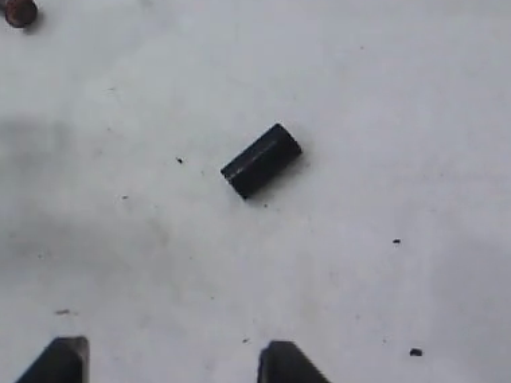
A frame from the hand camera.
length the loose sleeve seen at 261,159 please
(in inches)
Maybe 1.3 in.
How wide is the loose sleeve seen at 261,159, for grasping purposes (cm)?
roughly 1.8 cm
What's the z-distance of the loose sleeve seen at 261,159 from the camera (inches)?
11.0 in from the camera.
